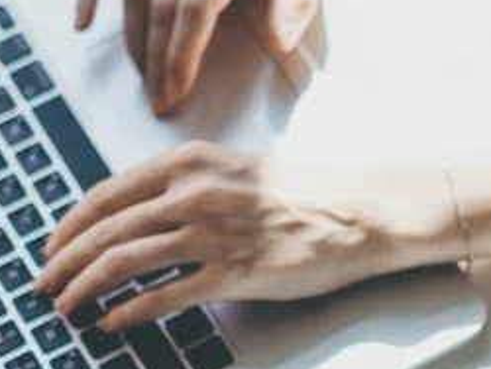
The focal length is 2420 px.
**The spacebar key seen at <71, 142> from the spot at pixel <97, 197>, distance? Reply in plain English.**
distance from the spacebar key seen at <71, 142> to the spot at pixel <97, 197> is roughly 6 cm

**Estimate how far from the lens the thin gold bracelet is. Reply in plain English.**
Seen from the camera, the thin gold bracelet lies at a depth of 123 cm.

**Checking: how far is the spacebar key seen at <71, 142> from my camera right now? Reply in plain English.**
The scene depth at the spacebar key seen at <71, 142> is 130 cm.

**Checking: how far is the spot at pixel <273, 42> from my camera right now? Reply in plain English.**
From the viewpoint of this photo, the spot at pixel <273, 42> is 129 cm away.

